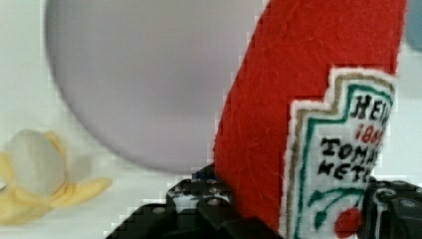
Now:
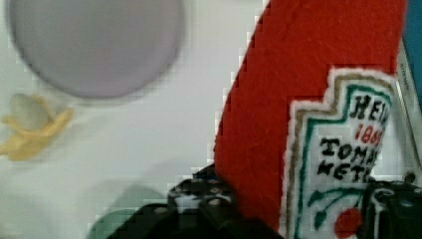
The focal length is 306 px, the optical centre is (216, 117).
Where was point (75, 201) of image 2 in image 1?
out of view
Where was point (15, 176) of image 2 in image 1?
out of view
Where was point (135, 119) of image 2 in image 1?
out of view
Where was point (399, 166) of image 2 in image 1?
hidden
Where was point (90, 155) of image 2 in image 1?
out of view
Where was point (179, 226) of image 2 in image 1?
on the gripper
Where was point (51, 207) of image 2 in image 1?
out of view
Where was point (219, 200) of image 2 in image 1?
on the gripper
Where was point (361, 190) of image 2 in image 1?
on the gripper
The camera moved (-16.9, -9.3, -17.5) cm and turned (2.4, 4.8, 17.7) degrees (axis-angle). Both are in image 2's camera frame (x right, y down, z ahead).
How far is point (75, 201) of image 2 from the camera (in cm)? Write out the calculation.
Same point in image 1: out of view, so can't triangulate
Depth: about 44.0 cm
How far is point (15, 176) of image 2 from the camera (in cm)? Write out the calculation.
Same point in image 1: out of view, so can't triangulate
Depth: about 44.3 cm
